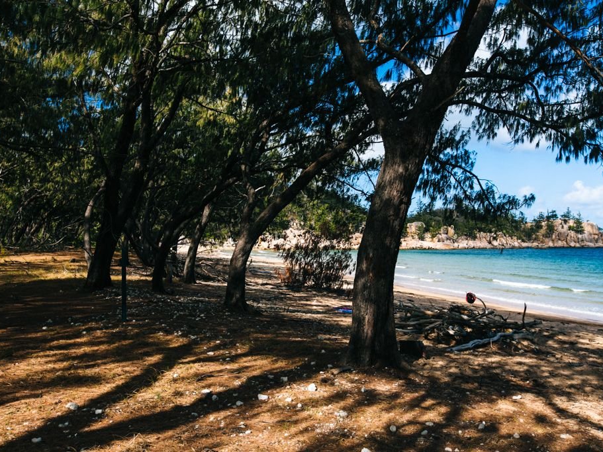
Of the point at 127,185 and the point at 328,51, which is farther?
the point at 127,185

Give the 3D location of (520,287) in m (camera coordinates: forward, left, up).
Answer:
(30.80, -14.25, -4.00)

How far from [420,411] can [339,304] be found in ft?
29.8

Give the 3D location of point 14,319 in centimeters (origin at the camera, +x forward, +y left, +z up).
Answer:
(782, 474, -154)

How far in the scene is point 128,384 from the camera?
507 cm

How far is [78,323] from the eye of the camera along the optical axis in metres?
7.62

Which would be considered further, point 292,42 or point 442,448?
point 292,42

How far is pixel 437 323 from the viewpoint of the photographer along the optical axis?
815 centimetres

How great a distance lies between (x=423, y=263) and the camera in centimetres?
5630

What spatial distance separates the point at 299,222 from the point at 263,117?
28.4 ft

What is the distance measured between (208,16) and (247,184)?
3314 millimetres

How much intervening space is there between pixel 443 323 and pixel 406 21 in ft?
17.1

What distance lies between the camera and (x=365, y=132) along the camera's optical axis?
8.87 metres

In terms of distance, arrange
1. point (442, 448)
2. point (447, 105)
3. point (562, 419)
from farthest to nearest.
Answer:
1. point (447, 105)
2. point (562, 419)
3. point (442, 448)

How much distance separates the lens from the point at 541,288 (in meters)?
30.4

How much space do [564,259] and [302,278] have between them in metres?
68.4

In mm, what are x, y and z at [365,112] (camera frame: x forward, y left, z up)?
(9421, -1277, 2251)

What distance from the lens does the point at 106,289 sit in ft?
37.1

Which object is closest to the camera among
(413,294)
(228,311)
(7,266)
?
(228,311)

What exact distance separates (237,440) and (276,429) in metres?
0.38

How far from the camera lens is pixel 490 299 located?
78.8ft

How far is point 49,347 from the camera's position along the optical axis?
622 cm

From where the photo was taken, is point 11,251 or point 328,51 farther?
point 11,251
